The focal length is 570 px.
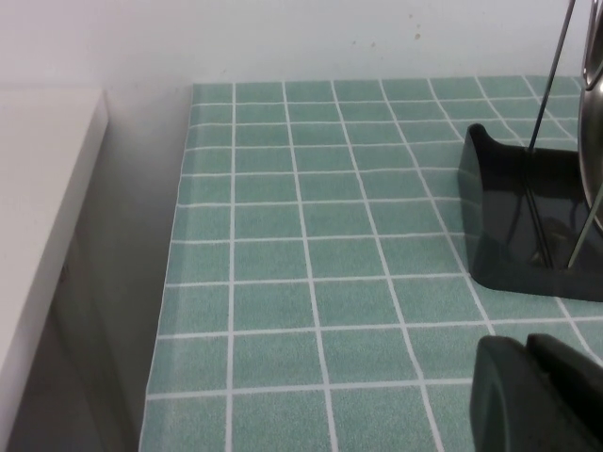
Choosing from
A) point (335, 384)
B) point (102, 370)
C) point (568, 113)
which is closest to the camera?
point (335, 384)

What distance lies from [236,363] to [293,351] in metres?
0.032

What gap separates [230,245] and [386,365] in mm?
138

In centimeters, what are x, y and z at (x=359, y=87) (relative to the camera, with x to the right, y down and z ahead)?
(6.4, -15.3, 59.4)

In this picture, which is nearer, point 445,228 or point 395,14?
point 445,228

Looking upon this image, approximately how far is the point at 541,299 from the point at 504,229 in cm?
7.5

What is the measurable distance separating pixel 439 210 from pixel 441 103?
0.188 metres

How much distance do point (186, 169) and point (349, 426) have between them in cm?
26.0

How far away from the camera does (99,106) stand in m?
0.565

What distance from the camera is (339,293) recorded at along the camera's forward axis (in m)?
0.351

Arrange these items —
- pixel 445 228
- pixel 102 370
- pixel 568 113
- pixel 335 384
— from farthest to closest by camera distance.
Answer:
pixel 102 370 > pixel 568 113 > pixel 445 228 > pixel 335 384

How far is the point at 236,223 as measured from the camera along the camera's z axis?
405 millimetres

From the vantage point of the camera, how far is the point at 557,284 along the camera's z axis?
13.67 inches

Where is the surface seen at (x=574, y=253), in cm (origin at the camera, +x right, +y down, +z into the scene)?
(16.3, 1.2, 34.0)

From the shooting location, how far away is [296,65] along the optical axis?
1.940ft

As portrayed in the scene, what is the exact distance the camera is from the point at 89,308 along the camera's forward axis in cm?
74.2

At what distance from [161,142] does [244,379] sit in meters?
0.392

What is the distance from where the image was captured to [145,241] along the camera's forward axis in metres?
0.707

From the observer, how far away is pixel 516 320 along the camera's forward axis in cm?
33.5

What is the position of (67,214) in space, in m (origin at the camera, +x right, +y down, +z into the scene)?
(-0.172, -0.014, 0.428)

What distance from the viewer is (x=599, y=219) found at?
40.0 centimetres

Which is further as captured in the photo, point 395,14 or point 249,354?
point 395,14

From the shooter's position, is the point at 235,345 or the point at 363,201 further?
the point at 363,201
